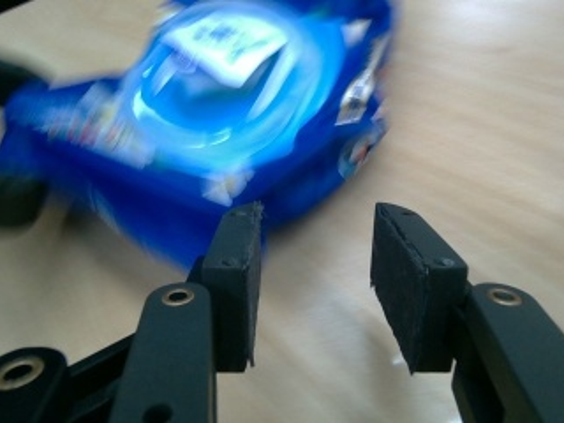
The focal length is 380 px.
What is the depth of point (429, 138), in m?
0.173
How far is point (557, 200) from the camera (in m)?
0.144
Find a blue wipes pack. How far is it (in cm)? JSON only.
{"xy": [237, 120], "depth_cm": 15.5}
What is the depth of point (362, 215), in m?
0.151
